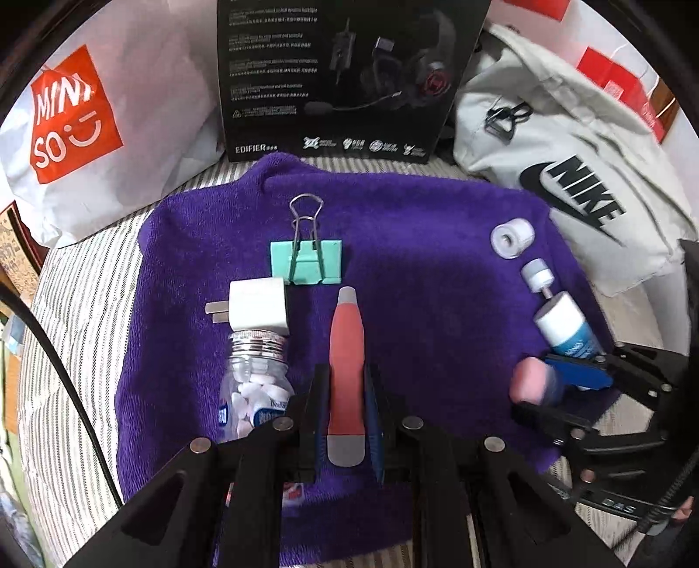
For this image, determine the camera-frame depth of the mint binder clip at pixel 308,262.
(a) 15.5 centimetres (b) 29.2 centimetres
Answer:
(a)
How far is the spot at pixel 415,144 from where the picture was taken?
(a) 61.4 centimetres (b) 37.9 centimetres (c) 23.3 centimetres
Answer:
(c)
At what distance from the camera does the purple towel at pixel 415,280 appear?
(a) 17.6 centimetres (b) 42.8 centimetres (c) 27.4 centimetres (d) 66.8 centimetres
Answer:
(a)
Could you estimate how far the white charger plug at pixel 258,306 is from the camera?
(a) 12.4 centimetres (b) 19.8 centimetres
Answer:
(a)
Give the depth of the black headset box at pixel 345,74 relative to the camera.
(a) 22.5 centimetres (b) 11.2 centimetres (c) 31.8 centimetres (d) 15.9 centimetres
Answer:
(d)
